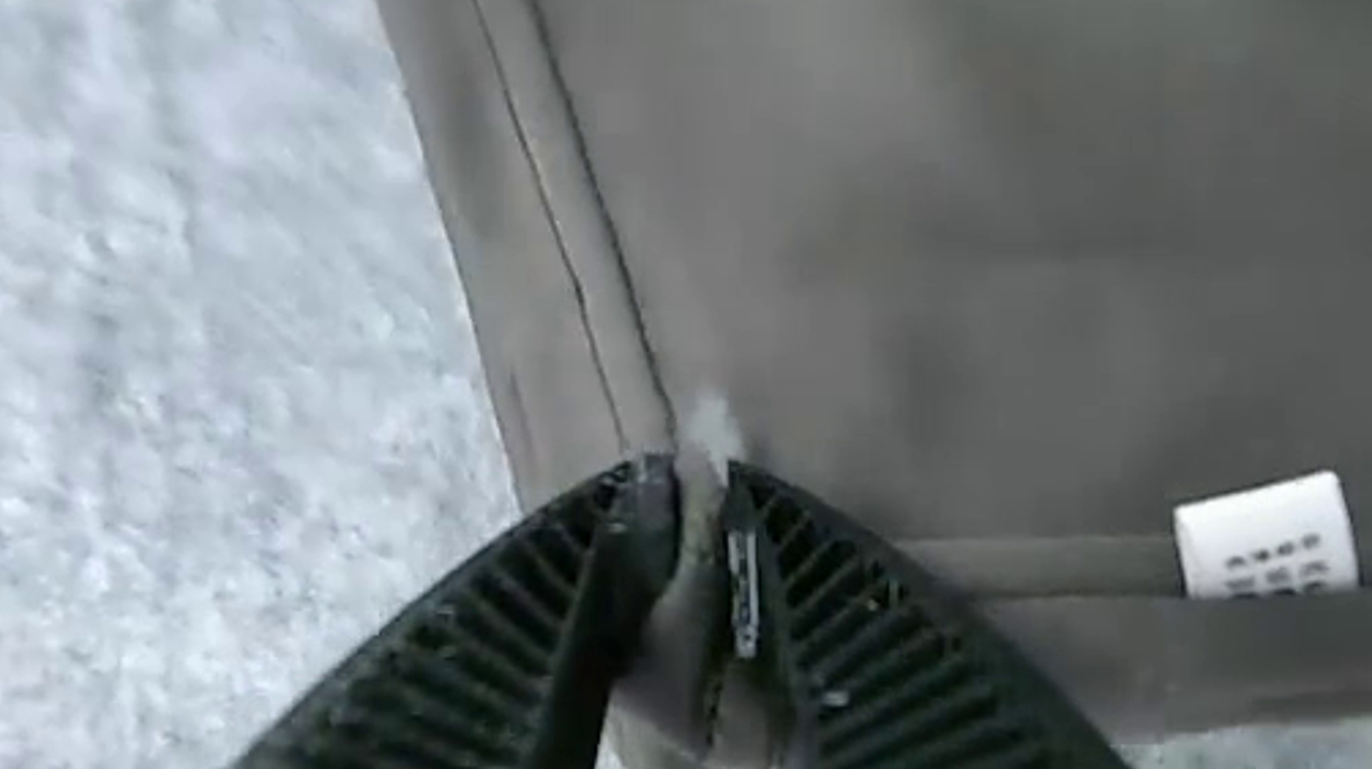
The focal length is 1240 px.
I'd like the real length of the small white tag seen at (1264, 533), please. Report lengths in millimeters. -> ~21 mm
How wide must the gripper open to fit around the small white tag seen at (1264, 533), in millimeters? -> ~13 mm
